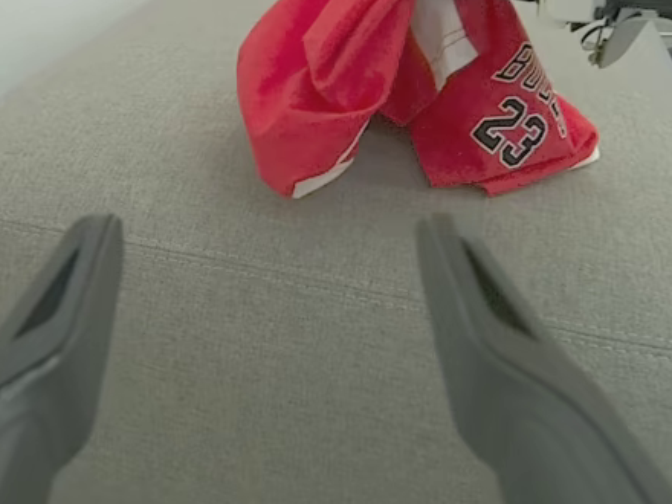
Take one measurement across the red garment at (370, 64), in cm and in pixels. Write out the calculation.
Physical span ~ 16.3 cm
Edge pixels: (237, 66), (538, 62)
Span in pixels = sqrt((538 - 237)**2 + (66 - 62)**2) = 301 px
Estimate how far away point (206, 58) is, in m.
0.56
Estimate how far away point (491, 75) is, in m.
0.41
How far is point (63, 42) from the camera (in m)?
1.03
